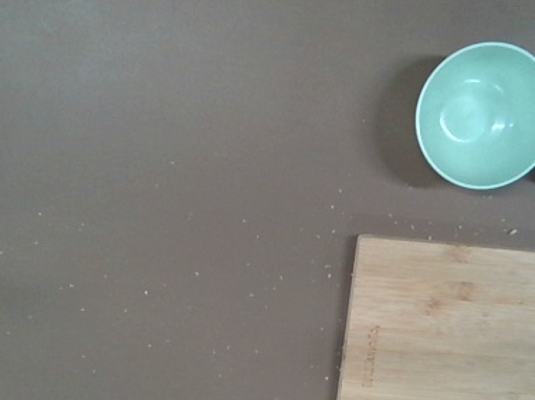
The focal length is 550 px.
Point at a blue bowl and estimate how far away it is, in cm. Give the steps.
Position in the image: (487, 104)
Opposite edges: (487, 43), (487, 187)
Size in the image = 187 - 43 = 144 px
Real size ~ 11.9 cm
Depth = focal length * real size / size in the image = 550 * 11.9 / 144 = 45.5 cm
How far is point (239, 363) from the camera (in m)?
0.567
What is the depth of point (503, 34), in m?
0.490
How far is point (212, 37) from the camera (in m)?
0.490
